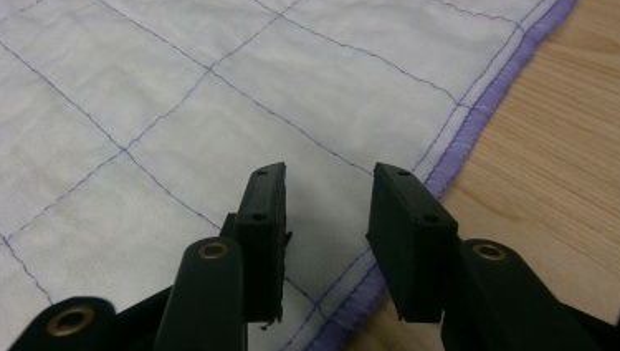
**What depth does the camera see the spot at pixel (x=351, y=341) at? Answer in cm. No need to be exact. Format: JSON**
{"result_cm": 10}

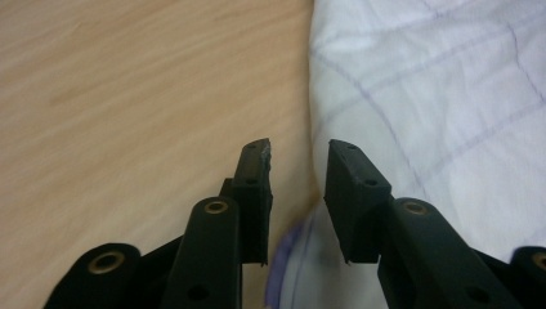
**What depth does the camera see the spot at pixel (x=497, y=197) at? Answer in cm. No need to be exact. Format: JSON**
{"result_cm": 13}

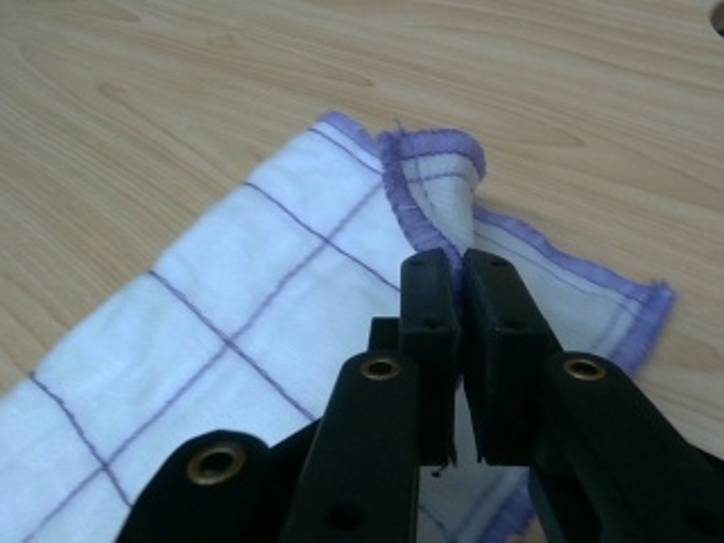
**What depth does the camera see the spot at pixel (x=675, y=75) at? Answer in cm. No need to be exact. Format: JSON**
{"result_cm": 19}

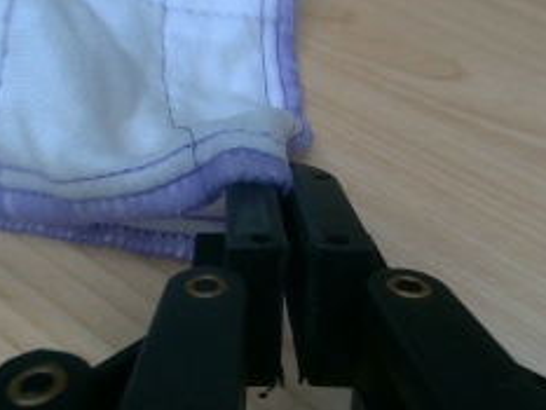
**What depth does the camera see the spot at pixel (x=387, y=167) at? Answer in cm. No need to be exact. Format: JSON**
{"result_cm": 15}

